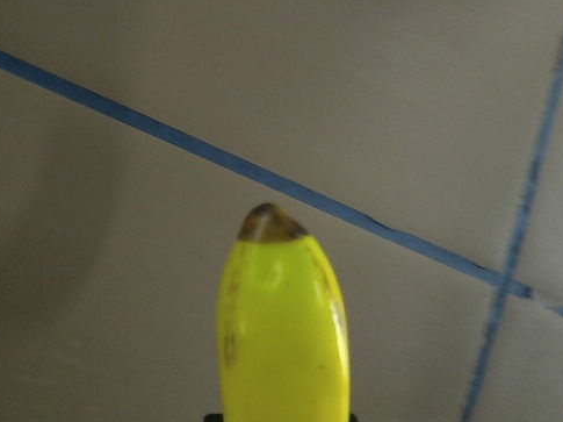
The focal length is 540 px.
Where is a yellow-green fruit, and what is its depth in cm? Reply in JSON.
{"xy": [282, 340], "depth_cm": 12.5}
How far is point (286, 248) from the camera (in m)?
0.13
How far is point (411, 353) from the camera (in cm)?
36.7
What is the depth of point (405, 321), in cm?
36.8
